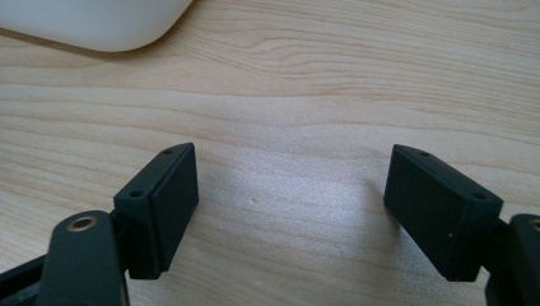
Q: distance camera the spot at pixel 60,142
A rough figure will do.
A: 12 cm
Q: The spot at pixel 84,191 from the spot at pixel 142,123, distance? A rough figure will do.
A: 4 cm
Q: Estimate the camera's range to the spot at pixel 302,222. A rough figure will do.
A: 10 cm
Q: What depth would a depth sensor at the camera report for the spot at pixel 84,191? A rough figure will do.
A: 11 cm
